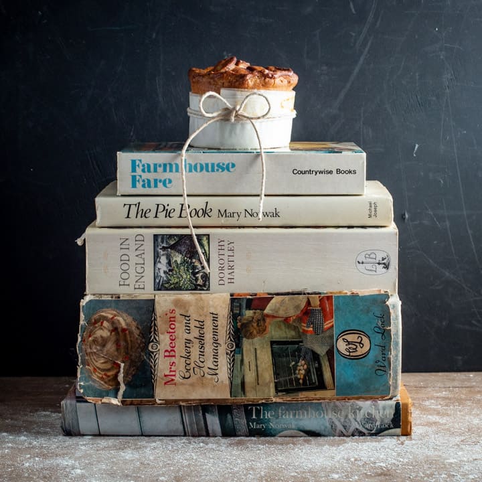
Teleop here, how wide is the twine bow at <223, 116> so I can set the jaws? Measure in mm. 56mm
Check the length of the golden brown pie crust at <239, 77>. Measure in mm. 79mm
what is distance of the hardcover book at <242, 419> to the camera
Measure in mm. 820mm
how long the hardcover book at <242, 419> is? Measure in mm. 251mm
